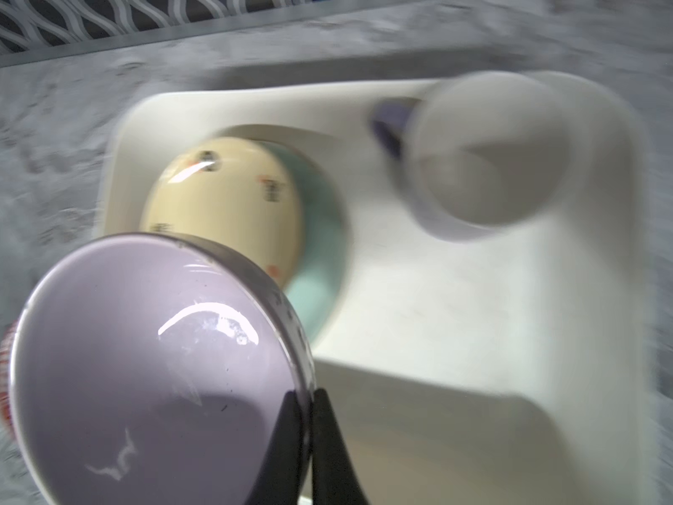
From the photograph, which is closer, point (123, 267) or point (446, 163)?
point (123, 267)

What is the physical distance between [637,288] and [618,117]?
93 mm

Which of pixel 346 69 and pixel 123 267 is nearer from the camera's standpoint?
pixel 123 267

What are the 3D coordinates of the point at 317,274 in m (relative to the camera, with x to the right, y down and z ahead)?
(-0.017, 0.017, 0.231)

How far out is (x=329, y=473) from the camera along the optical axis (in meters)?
0.06

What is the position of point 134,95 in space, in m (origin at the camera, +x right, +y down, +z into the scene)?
(-0.247, -0.180, 0.316)

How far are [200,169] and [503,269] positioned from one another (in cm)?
26.6

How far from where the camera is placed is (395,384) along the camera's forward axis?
0.797 feet

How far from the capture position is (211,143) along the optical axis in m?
0.23

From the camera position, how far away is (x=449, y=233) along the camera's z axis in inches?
9.82

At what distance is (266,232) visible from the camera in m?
0.22

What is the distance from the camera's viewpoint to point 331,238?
23.1 cm

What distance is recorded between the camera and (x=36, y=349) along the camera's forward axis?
9.3 cm

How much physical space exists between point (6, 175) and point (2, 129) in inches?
2.73

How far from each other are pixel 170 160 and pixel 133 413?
0.23 meters

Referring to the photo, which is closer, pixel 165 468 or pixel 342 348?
pixel 165 468

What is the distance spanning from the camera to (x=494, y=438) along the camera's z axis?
23.2cm
